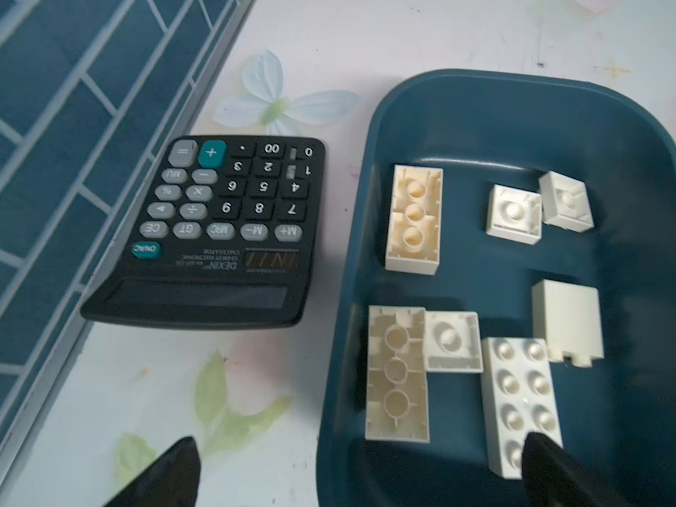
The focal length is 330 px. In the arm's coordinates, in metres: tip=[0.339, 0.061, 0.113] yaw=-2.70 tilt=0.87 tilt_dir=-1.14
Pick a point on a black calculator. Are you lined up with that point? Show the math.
Black calculator: at (227, 227)
Where the gripper would land if it went straight down: (359, 421)
Offset right in the image ≈ -0.083 m
Offset up in the image ≈ 0.103 m
Image right, in the arm's axes = (cos(yaw), sin(yaw)) = (cos(-2.70), sin(-2.70)) = (-0.904, -0.427)
Image up, in the arm's axes = (-sin(yaw), cos(yaw)) = (0.427, -0.904)
Move = offset right × image right + offset up × image up = -0.083 × (-0.904, -0.427) + 0.103 × (0.427, -0.904) = (0.119, -0.058) m
Target = tip + move = (0.339, 0.061) + (0.119, -0.058) = (0.458, 0.003) m
Distance to move = √(0.119² + (-0.058)²) = 0.132 m
Lined up (within 0.02 m)? 0.132 ≥ 0.02, so no
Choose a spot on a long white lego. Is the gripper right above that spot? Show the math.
Long white lego: at (521, 396)
Where the gripper would land if it went straight down: (359, 421)
Offset right in the image ≈ 0.084 m
Offset up in the image ≈ 0.011 m
Image right, in the arm's axes = (cos(yaw), sin(yaw)) = (cos(-2.70), sin(-2.70)) = (-0.904, -0.427)
Image up, in the arm's axes = (-sin(yaw), cos(yaw)) = (0.427, -0.904)
Move = offset right × image right + offset up × image up = 0.084 × (-0.904, -0.427) + 0.011 × (0.427, -0.904) = (-0.071, -0.046) m
Target = tip + move = (0.339, 0.061) + (-0.071, -0.046) = (0.268, 0.015) m
Distance to move = √((-0.071)² + (-0.046)²) = 0.085 m
Lined up (within 0.02 m)? 0.085 ≥ 0.02, so no
